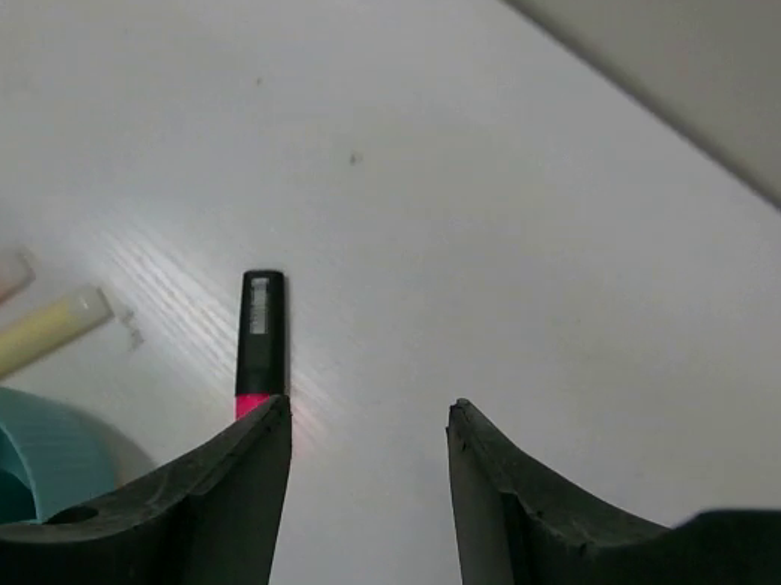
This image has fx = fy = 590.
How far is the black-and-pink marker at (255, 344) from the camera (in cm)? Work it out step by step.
Actual size ≈ 2.7 cm
Edge pixels: (238, 344), (286, 344)
Size in the image = 286 - 238 = 48 px
Depth = focal length * actual size / size in the image = 590 * 2.7 / 48 = 33.2 cm
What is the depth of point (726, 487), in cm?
32.4
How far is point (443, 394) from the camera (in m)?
0.336
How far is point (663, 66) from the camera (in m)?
0.332
